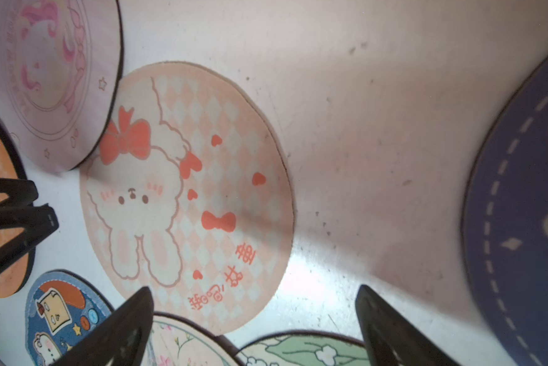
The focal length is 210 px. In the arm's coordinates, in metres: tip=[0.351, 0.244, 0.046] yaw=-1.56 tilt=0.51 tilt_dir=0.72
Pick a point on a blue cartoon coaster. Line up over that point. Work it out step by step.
Blue cartoon coaster: at (65, 308)
Where the gripper would land: (278, 263)
Offset right in the image ≈ -0.219 m
Offset up in the image ≈ -0.082 m
Image right, in the arm's axes = (cos(yaw), sin(yaw)) = (cos(-1.56), sin(-1.56)) = (0.011, -1.000)
Image up, in the arm's axes = (-sin(yaw), cos(yaw)) = (1.000, 0.011)
Move = offset right × image right + offset up × image up = -0.219 × (0.011, -1.000) + (-0.082) × (1.000, 0.011) = (-0.084, 0.218) m
New position = tip + move = (0.351, 0.244) + (-0.084, 0.218) = (0.267, 0.462) m
Distance to move = √((-0.084)² + 0.218²) = 0.234 m
Lined up before the move (within 0.02 m)? 0.234 ≥ 0.02, so no
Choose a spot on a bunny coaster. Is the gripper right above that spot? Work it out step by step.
Bunny coaster: at (186, 190)
Where the gripper would land: (278, 263)
Offset right in the image ≈ -0.067 m
Offset up in the image ≈ 0.039 m
Image right, in the arm's axes = (cos(yaw), sin(yaw)) = (cos(-1.56), sin(-1.56)) = (0.011, -1.000)
Image up, in the arm's axes = (-sin(yaw), cos(yaw)) = (1.000, 0.011)
Move = offset right × image right + offset up × image up = -0.067 × (0.011, -1.000) + 0.039 × (1.000, 0.011) = (0.038, 0.067) m
New position = tip + move = (0.351, 0.244) + (0.038, 0.067) = (0.389, 0.311) m
Distance to move = √(0.038² + 0.067²) = 0.077 m
Lined up (within 0.02 m)? 0.077 ≥ 0.02, so no
